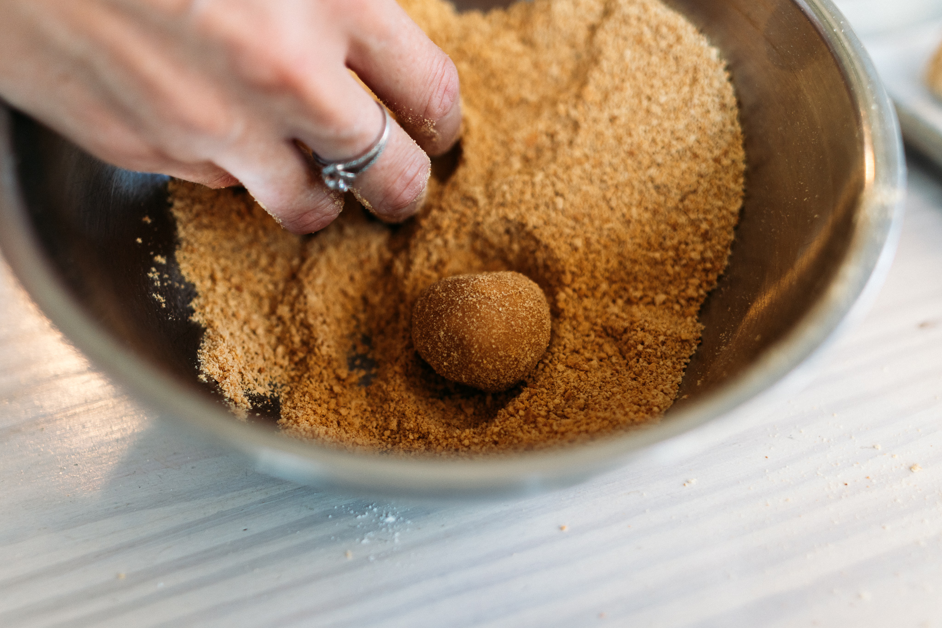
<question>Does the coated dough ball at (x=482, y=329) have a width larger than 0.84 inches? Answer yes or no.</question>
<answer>yes</answer>
